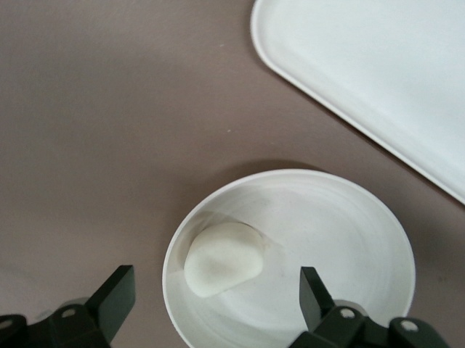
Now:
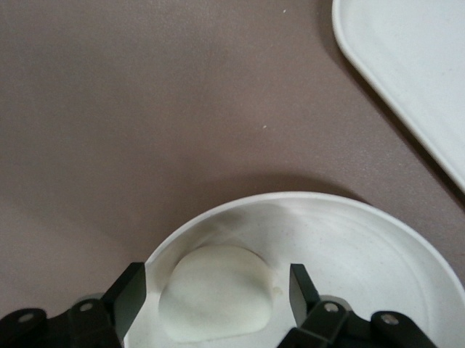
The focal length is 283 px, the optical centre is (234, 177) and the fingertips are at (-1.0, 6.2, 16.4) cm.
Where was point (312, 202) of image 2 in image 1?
[278, 177]
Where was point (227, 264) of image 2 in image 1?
[224, 235]
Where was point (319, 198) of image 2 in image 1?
[282, 173]
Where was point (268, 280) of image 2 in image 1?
[257, 240]
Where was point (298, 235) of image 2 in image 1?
[274, 203]
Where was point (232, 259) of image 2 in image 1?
[229, 231]
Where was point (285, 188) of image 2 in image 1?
[255, 171]
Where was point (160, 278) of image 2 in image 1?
[181, 258]
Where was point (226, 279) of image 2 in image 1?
[225, 244]
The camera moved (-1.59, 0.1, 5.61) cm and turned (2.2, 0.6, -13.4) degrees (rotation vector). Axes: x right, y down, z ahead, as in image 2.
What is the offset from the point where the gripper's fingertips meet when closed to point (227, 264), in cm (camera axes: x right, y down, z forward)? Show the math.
In image 1: (224, 235)
Lens distortion: small
With the camera's turn undone = (224, 235) rotated by (-2.2, -0.6, 13.4) degrees = (206, 242)
Parallax in y = 242 − 264 = -22 px
Pixels from centre = 242 − 177 = 65 px
Depth = (focal length × move down − pixels from centre × move ahead) / parallax = (283 × 0.1 − 65 × 5.61) / (-22) = (28.3 − 364.65) / (-22) = -336.35 / (-22) = 15.3 cm
Right of the camera = (x − centre x) × depth / focal length = (227 − 234) × 15.3 / 283 = -0.4 cm
Down from the camera = (y − centre y) × depth / focal length = (264 − 177) × 15.3 / 283 = 4.7 cm
From the fingertips = (right, down, depth) − fingertips = (-0.4, 4.7, 15.3) − (-1.0, 6.2, 16.4) = (0.6, -1.5, -1.1) cm
Would closing now pinch that exact spot? maybe
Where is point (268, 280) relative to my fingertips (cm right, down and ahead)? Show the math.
In image 1: (257, 240)
Lens distortion: small
With the camera's turn undone = (257, 240) rotated by (-2.2, -0.6, 13.4) degrees = (238, 255)
Parallax in x = 238 − 268 = -30 px
Pixels from centre = 238 − 234 = 4 px
Depth = (focal length × move right − pixels from centre × move ahead) / parallax = (283 × (-1.59) − 4 × 5.61) / (-30) = (-449.97 − 22.44) / (-30) = -472.41 / (-30) = 15.7 cm
Right of the camera = (x − centre x) × depth / focal length = (268 − 234) × 15.7 / 283 = 1.9 cm
Down from the camera = (y − centre y) × depth / focal length = (280 − 177) × 15.7 / 283 = 5.7 cm
From the fingertips = (right, down, depth) − fingertips = (1.9, 5.7, 15.7) − (-1.0, 6.2, 16.4) = (2.9, -0.5, -0.7) cm
Would closing now pinch that exact spot? maybe
